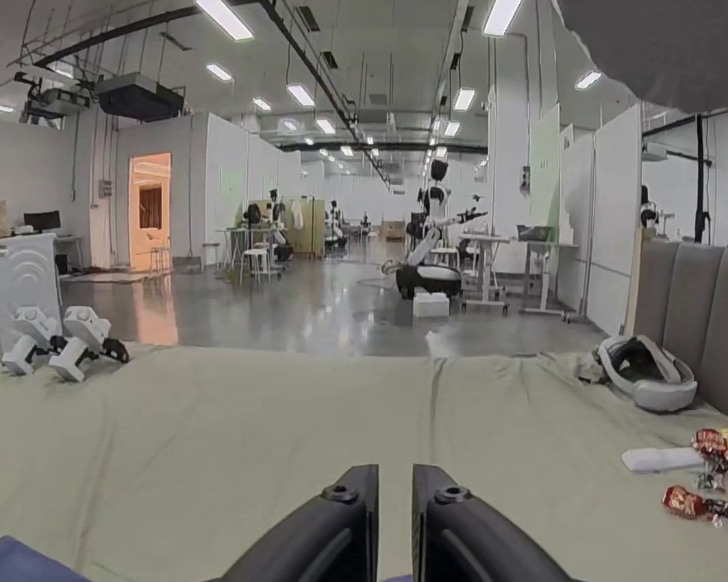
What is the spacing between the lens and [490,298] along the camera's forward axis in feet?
13.602

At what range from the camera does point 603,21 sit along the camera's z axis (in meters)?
0.815

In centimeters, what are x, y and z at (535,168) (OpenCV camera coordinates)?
(196.3, -145.4, 411.1)

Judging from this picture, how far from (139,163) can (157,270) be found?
225.0cm

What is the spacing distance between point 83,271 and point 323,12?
6.486 metres

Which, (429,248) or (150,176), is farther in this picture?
(150,176)

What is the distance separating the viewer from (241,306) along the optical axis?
420.3 centimetres

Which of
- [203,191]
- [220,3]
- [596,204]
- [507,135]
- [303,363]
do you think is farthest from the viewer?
[203,191]

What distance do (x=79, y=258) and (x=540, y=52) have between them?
8.941m

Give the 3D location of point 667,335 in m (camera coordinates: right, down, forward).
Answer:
(0.767, 0.106, 0.786)

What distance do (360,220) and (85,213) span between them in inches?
209.57

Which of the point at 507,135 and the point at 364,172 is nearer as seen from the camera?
the point at 507,135

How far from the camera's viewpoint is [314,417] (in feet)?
2.297

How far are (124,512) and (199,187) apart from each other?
7.327 metres

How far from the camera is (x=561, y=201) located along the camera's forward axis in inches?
138.23

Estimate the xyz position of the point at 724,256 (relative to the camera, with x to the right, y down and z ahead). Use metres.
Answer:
(0.767, -0.087, 0.594)

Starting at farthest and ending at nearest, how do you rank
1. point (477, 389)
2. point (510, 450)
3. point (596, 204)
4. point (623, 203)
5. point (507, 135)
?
point (507, 135)
point (596, 204)
point (623, 203)
point (477, 389)
point (510, 450)

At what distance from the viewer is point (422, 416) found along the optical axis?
27.45 inches

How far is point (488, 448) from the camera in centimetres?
58.1

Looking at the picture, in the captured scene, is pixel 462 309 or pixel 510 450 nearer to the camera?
pixel 510 450

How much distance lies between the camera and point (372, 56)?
6.668m

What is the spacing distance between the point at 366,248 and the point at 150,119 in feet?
16.720

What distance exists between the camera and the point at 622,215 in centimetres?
245.3
